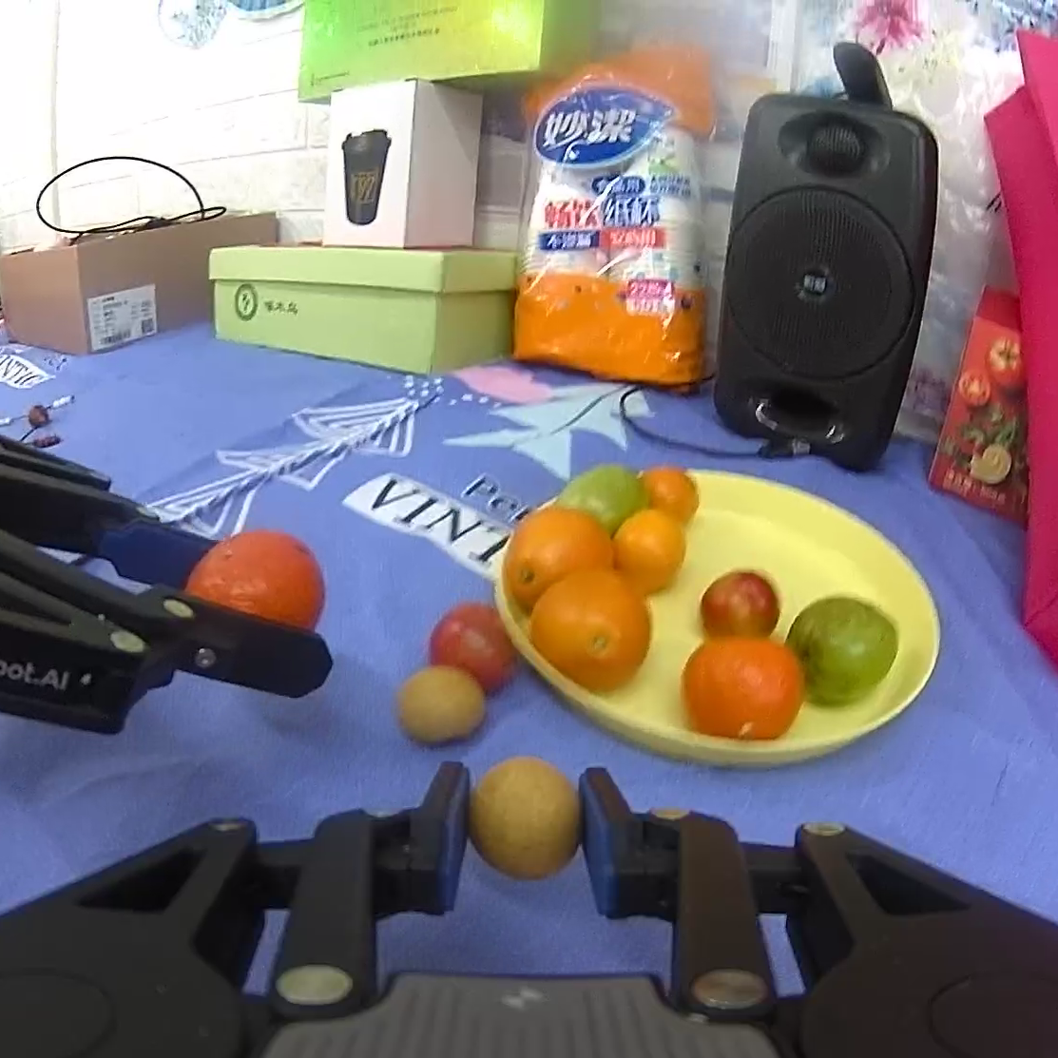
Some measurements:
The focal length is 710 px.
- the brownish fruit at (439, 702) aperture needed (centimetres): 2.8
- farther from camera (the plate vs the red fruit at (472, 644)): plate
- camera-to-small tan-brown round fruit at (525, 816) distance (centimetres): 12.5
